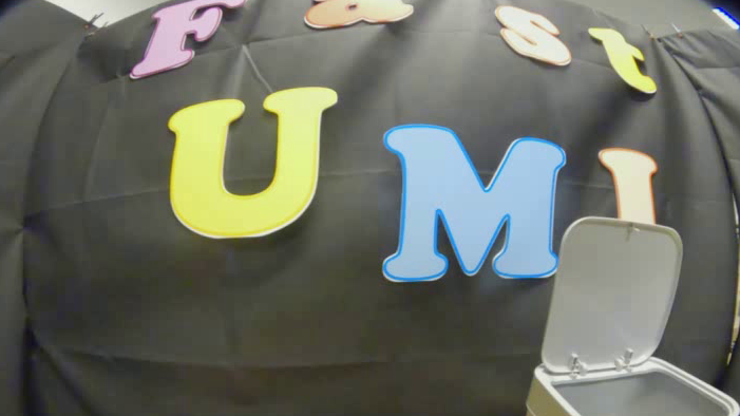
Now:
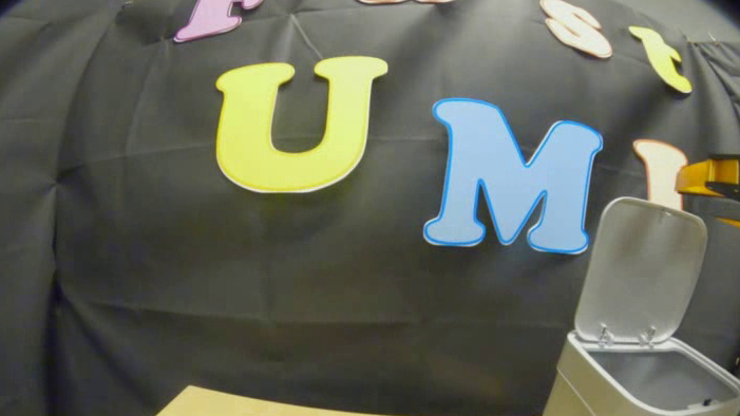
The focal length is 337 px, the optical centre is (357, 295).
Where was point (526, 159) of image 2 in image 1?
[485, 184]
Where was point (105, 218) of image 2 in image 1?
[71, 264]
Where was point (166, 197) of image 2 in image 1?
[126, 244]
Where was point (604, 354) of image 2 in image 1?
[577, 385]
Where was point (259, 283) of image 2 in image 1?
[221, 328]
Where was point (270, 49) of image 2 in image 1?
[222, 83]
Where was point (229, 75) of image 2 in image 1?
[181, 114]
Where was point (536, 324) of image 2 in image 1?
[510, 353]
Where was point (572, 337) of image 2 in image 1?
[540, 371]
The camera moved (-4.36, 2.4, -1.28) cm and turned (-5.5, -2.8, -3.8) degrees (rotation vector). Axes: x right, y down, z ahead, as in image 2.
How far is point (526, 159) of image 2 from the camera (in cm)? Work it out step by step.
In image 1: (485, 184)
Lens distortion: too large to triangulate
Depth by eye ≈ 58.2 cm
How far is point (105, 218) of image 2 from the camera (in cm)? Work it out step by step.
In image 1: (71, 264)
Lens distortion: too large to triangulate
Depth by eye ≈ 62.2 cm
